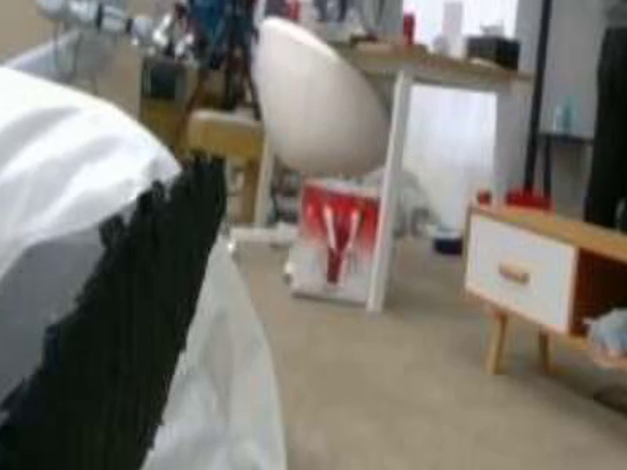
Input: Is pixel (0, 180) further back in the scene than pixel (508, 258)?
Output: no
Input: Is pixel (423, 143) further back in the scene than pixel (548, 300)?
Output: yes
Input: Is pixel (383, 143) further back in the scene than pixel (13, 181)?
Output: yes
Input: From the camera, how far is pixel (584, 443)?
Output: 1.8m
